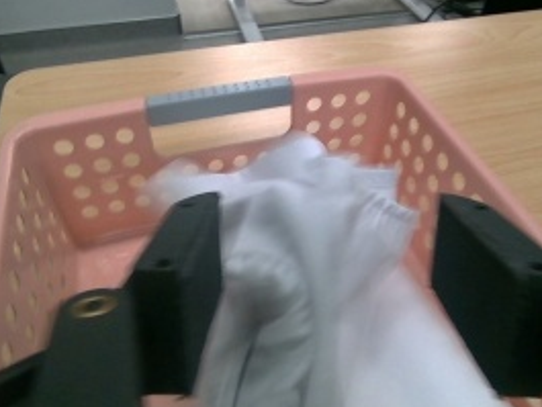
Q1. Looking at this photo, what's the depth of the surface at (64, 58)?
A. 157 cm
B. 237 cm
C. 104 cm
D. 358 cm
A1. A

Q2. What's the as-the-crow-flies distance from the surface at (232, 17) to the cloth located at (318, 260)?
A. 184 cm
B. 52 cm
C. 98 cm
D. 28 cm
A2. A

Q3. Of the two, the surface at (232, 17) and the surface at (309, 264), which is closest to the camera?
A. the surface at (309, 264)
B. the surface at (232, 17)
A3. A

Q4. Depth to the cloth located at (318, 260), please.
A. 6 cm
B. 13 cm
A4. B

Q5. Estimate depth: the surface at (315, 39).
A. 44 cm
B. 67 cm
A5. A

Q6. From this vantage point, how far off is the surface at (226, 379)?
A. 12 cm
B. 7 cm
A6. A

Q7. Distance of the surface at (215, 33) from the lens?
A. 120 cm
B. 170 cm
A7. B

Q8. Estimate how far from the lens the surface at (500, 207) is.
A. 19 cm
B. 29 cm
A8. A

